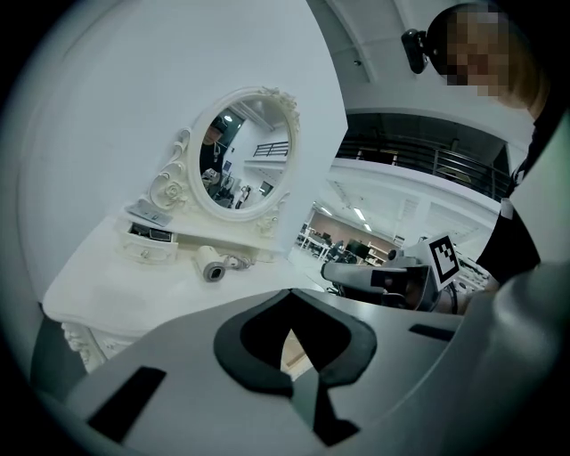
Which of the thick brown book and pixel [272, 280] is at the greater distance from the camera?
There isn't a thick brown book in this view.
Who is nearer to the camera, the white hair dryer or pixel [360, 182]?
The white hair dryer.
